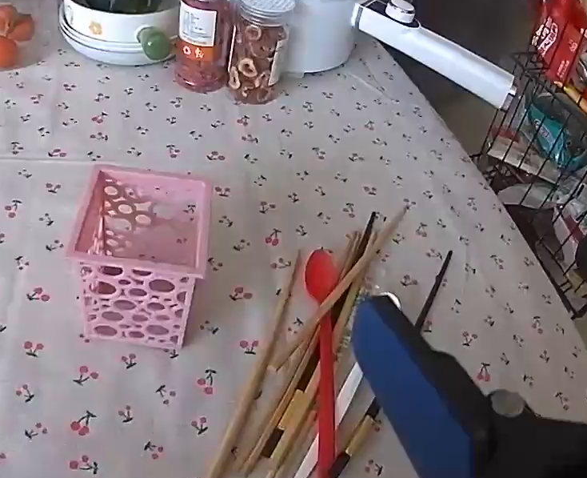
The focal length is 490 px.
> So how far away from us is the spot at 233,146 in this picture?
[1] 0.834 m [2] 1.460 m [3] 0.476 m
[3] 0.476 m
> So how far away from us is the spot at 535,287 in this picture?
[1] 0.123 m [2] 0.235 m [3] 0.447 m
[3] 0.447 m
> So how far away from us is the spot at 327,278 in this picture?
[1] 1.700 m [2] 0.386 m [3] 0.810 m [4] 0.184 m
[2] 0.386 m
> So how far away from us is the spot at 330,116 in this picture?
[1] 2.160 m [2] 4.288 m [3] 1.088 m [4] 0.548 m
[4] 0.548 m
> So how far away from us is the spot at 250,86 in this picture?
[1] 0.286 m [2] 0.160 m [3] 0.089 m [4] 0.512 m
[4] 0.512 m
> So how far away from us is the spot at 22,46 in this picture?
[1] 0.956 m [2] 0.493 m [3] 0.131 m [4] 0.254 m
[2] 0.493 m
